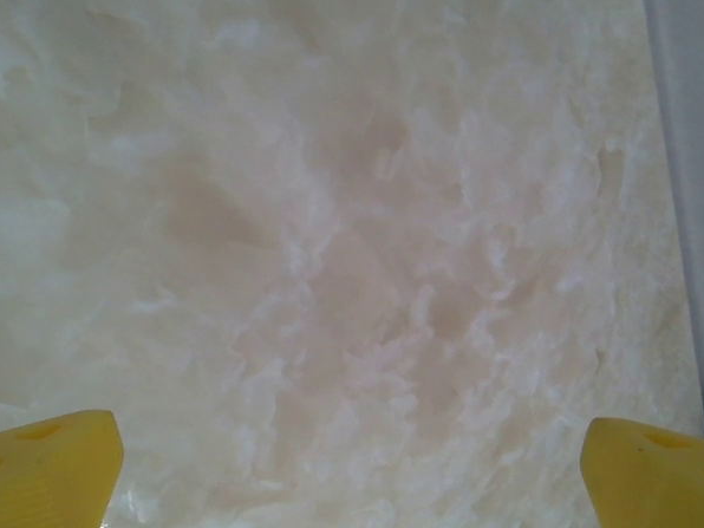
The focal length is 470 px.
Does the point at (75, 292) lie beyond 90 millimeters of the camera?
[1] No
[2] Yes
[2]

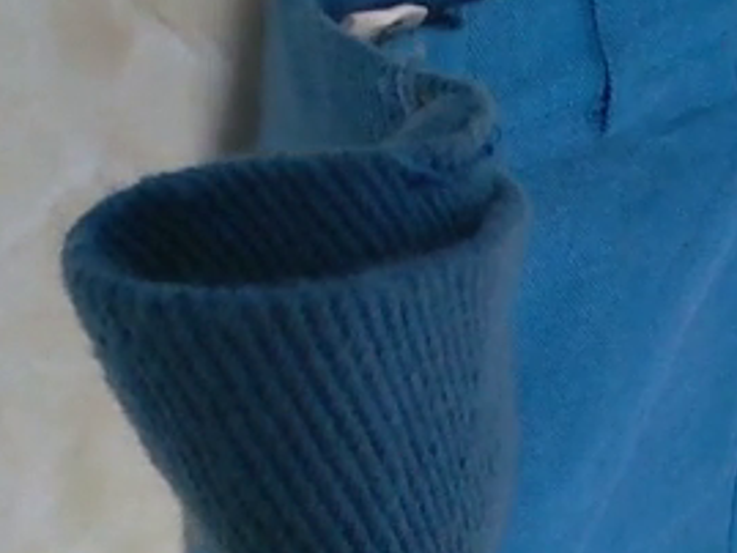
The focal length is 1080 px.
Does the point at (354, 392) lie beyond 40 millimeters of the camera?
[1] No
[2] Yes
[2]

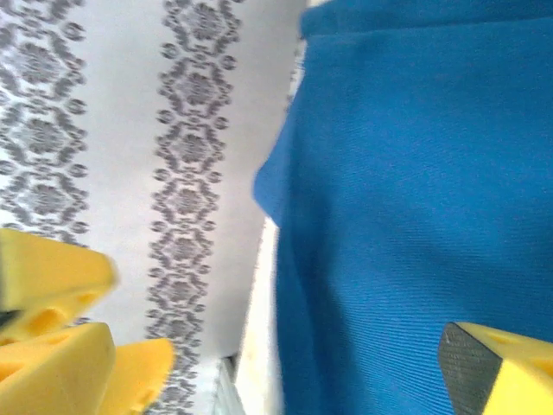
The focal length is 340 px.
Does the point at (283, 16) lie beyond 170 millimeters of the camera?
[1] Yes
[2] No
[1]

